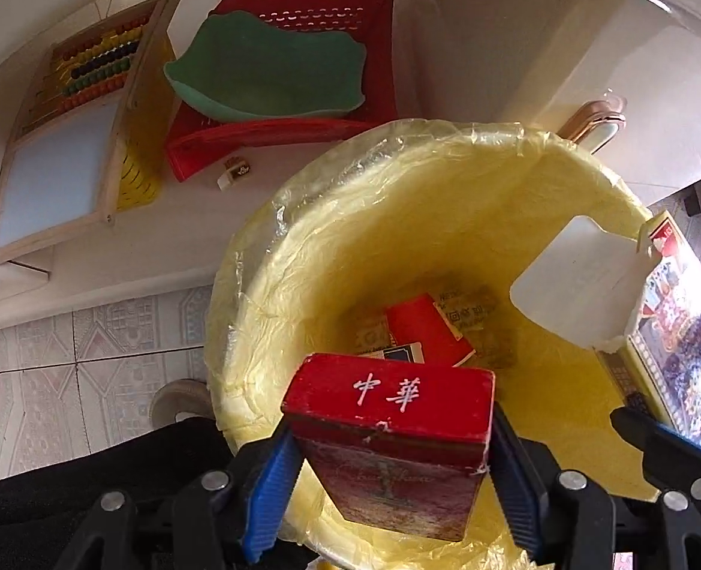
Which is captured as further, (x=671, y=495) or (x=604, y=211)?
(x=604, y=211)

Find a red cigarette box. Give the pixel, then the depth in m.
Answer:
(399,422), 0.082 m

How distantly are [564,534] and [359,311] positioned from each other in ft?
1.073

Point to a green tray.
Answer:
(273,68)

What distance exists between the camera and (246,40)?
33.2 cm

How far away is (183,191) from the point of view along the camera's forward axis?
0.367 meters

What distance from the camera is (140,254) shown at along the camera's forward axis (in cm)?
36.2

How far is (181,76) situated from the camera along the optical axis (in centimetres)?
26.8

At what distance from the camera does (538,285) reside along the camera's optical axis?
0.143m

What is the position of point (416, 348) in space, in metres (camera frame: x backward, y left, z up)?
(-0.342, -0.062, -0.060)

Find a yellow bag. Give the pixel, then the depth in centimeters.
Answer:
[339, 224], 18.0 centimeters

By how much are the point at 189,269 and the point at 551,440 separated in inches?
14.76

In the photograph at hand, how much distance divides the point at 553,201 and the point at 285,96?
288 mm

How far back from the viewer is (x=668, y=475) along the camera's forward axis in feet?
0.221

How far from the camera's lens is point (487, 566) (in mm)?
135

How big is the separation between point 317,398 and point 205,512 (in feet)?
0.136

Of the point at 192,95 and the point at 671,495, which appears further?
the point at 192,95

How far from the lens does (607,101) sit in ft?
0.503

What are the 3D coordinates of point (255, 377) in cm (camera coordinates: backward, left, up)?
(-16.5, 4.5, -4.2)

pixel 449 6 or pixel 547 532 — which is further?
pixel 449 6
